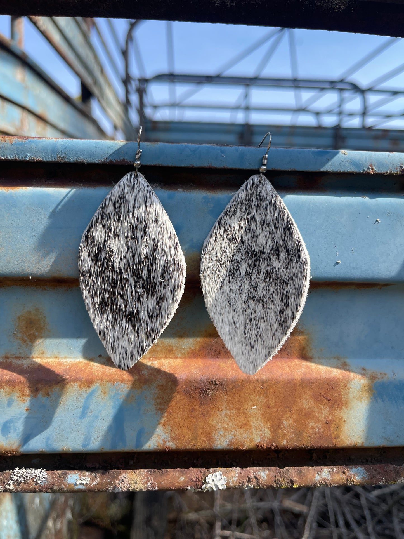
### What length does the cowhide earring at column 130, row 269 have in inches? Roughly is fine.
4 in.

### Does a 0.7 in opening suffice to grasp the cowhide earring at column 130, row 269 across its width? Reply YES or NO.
NO

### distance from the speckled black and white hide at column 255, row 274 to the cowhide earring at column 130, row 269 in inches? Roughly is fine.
Just about 2 in.

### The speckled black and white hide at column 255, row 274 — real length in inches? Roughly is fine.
3 in, roughly.

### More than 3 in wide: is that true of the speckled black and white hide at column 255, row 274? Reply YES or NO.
NO

